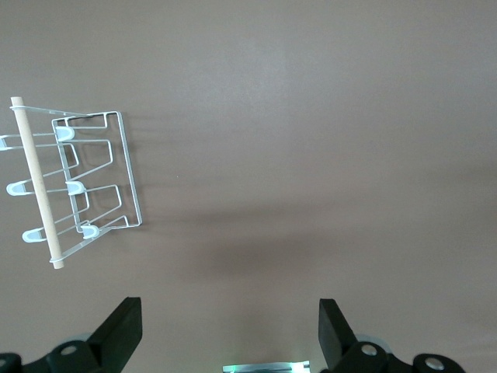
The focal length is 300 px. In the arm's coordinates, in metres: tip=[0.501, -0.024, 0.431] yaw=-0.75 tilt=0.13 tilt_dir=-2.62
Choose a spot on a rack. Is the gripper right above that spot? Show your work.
Rack: pixel (70, 136)
Spot straight below the gripper: (254, 174)
Offset right in the image ≈ -0.258 m
Offset up in the image ≈ 0.083 m
Image right, in the arm's axes = (cos(yaw), sin(yaw)) = (cos(-0.75), sin(-0.75)) = (0.732, -0.682)
Image up, in the arm's axes = (-sin(yaw), cos(yaw)) = (0.682, 0.732)
Move = offset right × image right + offset up × image up = -0.258 × (0.732, -0.682) + 0.083 × (0.682, 0.732) = (-0.132, 0.237) m
Target = tip + move = (0.501, -0.024) + (-0.132, 0.237) = (0.369, 0.213) m
Length of the move = √((-0.132)² + 0.237²) = 0.271 m
Lined up (within 0.02 m)? 0.271 ≥ 0.02, so no
